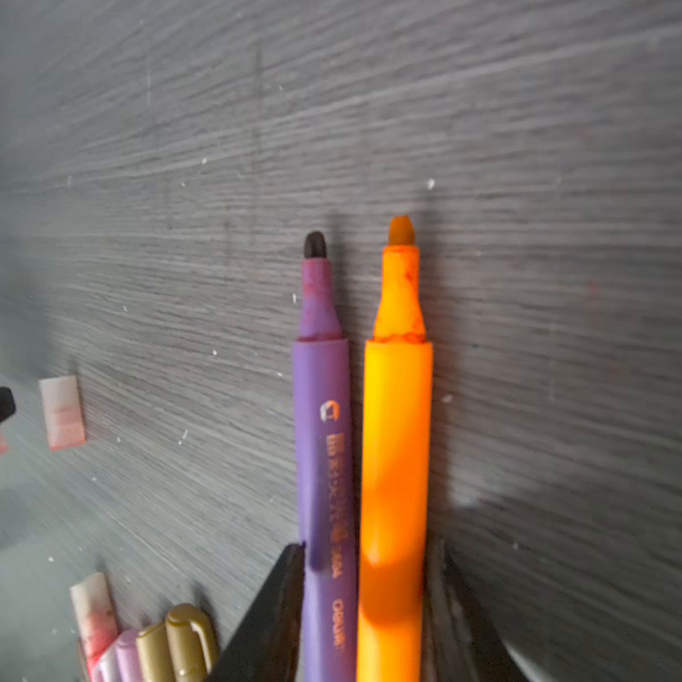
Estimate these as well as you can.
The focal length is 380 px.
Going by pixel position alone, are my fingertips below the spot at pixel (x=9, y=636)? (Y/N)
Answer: N.
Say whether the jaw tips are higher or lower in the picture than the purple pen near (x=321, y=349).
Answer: In the picture, the jaw tips appear lower than the purple pen near (x=321, y=349).
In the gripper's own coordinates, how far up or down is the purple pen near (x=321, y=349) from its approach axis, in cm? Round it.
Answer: For the arm to point straight at the purple pen near (x=321, y=349), its up/down shift in the tool frame is 4 cm up.
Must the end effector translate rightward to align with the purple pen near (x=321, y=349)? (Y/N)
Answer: N.
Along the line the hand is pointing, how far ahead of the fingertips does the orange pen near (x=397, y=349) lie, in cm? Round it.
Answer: Looks like 1 cm.
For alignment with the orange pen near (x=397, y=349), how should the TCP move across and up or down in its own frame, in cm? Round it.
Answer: It's 1 cm right and 5 cm up in the gripper's frame.
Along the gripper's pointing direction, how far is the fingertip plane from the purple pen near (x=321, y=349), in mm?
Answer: 22 mm from the fingertips.
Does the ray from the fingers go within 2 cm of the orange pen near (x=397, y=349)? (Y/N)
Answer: N.
